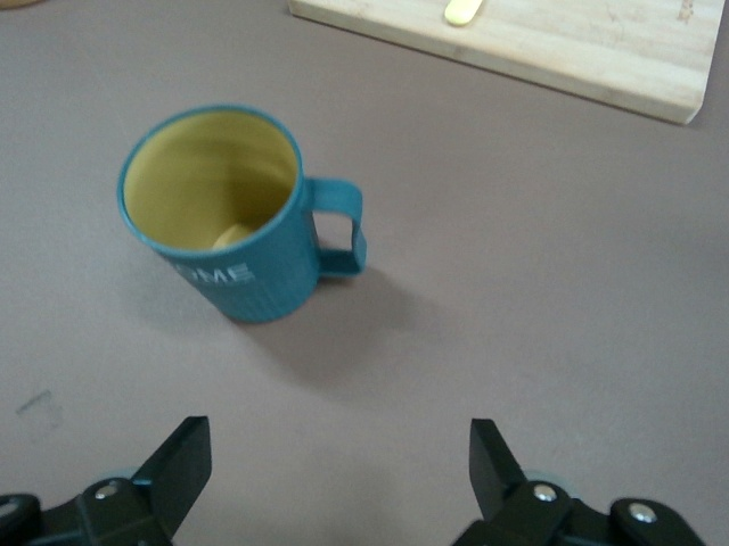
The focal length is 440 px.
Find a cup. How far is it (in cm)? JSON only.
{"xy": [216, 193], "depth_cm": 25.8}
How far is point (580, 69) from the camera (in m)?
0.321
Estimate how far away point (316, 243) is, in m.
0.245
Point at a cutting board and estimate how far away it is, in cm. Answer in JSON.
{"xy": [636, 56], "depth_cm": 32.5}
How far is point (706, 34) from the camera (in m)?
0.330
